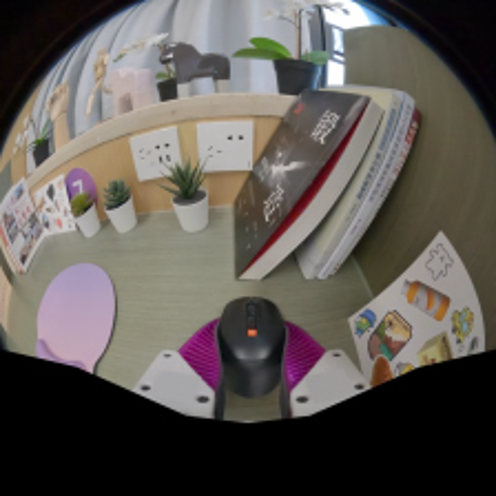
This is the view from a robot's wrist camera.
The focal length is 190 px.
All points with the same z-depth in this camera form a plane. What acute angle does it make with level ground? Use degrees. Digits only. 45
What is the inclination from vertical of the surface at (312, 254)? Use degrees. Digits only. 14
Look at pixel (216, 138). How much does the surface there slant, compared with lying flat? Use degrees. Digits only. 89
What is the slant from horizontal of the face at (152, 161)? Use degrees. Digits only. 89
